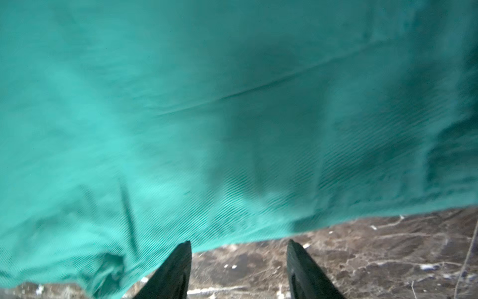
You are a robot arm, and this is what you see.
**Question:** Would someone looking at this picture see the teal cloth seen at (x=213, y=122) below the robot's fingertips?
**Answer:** No.

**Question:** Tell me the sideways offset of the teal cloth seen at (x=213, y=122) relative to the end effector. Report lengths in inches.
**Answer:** Probably 0.6 in left.

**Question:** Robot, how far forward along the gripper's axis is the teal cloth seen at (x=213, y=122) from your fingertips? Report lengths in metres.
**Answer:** Roughly 0.037 m.

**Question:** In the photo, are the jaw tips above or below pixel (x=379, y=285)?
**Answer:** In the photo, the jaw tips are above pixel (x=379, y=285).

